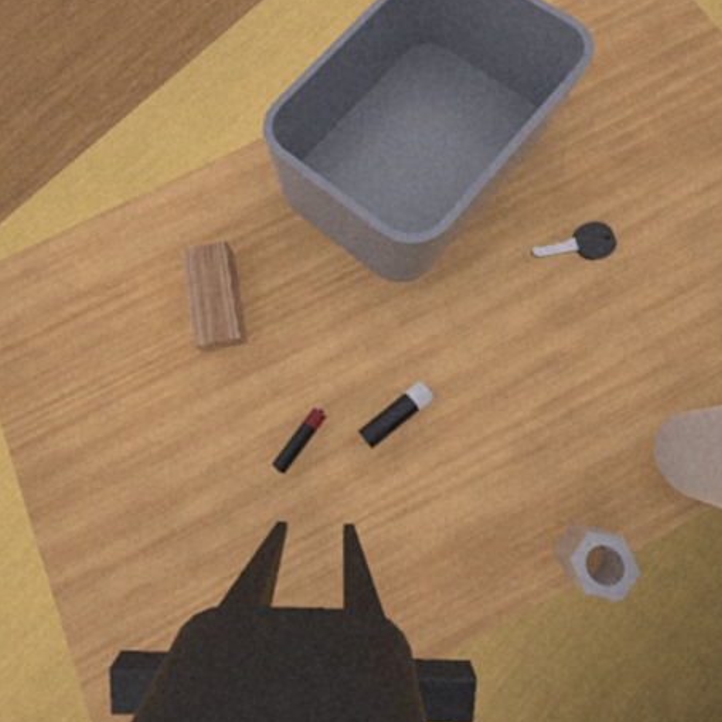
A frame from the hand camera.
greater camera distance (the bin at (423, 110), the battery at (396, 415)) ... The bin
est. distance the key at (584, 243) to the block at (214, 297) ... 9.9 inches
camera depth of the nut at (611, 566) ... 8.1 inches
the block at (214, 297) depth estimate ... 8.7 inches
camera-nearest of the spot at pixel (506, 72) and the spot at pixel (571, 695) ... The spot at pixel (571, 695)
depth to the key at (584, 243) ... 9.6 inches
